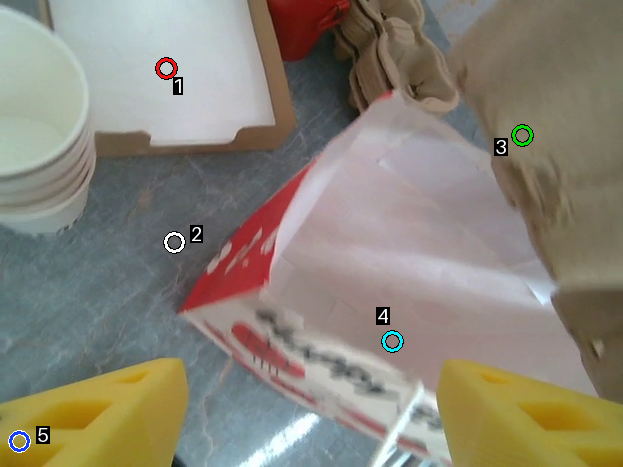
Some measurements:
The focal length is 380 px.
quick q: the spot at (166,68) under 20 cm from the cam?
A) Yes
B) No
B) No
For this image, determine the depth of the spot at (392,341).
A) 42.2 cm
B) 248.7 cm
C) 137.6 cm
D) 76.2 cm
A) 42.2 cm
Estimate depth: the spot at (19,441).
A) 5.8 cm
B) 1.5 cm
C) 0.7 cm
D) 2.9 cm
A) 5.8 cm
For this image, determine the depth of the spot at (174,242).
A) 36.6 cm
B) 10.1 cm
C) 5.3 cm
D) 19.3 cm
A) 36.6 cm
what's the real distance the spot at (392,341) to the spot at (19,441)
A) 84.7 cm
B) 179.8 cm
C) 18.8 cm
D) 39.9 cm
D) 39.9 cm
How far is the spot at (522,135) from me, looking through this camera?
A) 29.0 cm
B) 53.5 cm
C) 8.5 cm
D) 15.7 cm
C) 8.5 cm
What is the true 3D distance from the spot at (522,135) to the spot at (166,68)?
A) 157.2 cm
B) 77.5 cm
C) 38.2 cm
C) 38.2 cm
